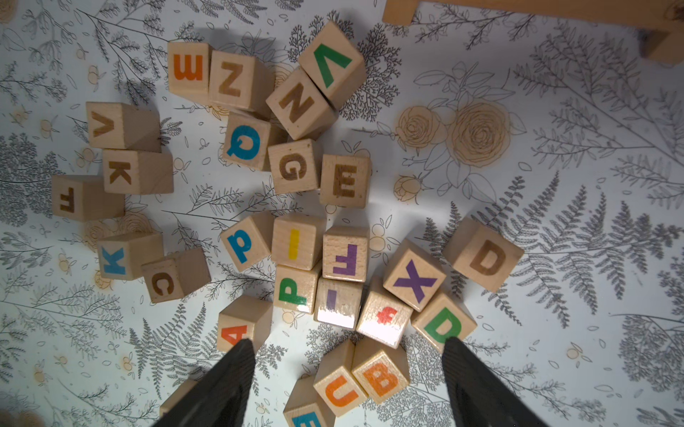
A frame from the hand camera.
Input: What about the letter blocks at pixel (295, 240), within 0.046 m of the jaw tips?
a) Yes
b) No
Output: b)
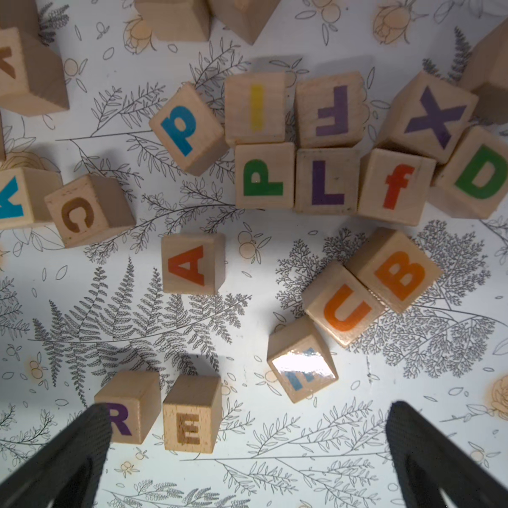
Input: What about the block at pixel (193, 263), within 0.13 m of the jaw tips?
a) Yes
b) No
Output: a)
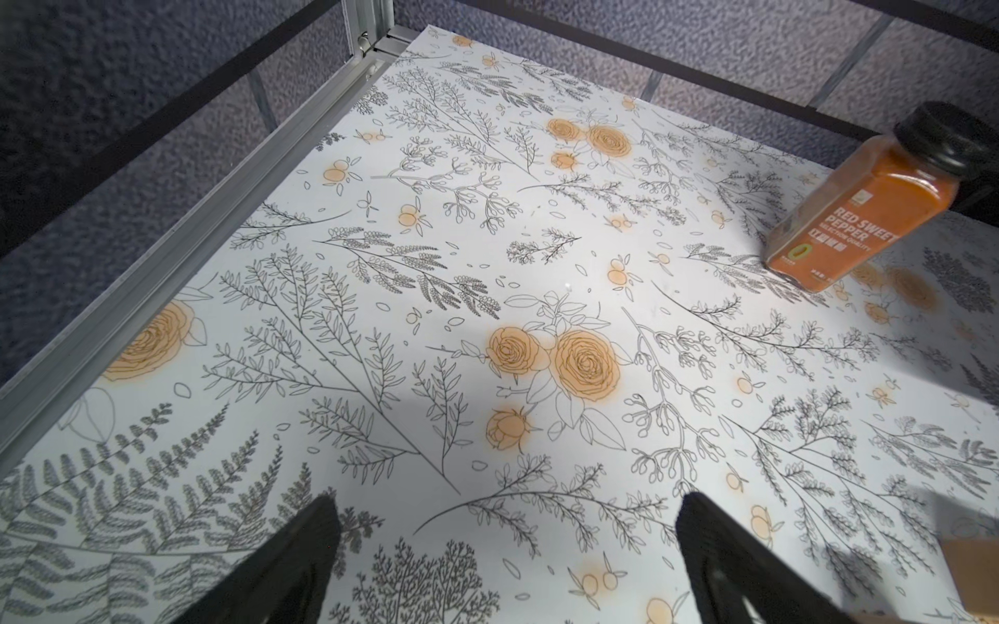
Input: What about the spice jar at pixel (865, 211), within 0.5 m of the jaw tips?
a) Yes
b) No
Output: a)
